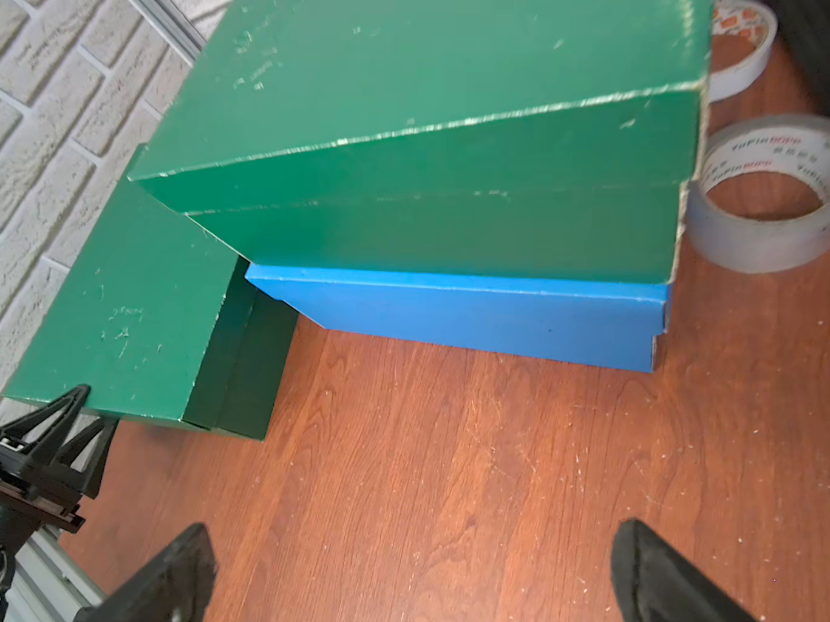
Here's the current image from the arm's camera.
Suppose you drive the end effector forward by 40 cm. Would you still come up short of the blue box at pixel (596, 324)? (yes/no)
no

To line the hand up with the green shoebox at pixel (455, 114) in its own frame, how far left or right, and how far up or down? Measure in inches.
0.5 in right / 3.2 in up

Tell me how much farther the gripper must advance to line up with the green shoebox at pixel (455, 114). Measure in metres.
0.114 m

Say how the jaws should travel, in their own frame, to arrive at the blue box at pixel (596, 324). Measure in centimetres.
10.9 cm right / 3.2 cm down / 16.7 cm forward

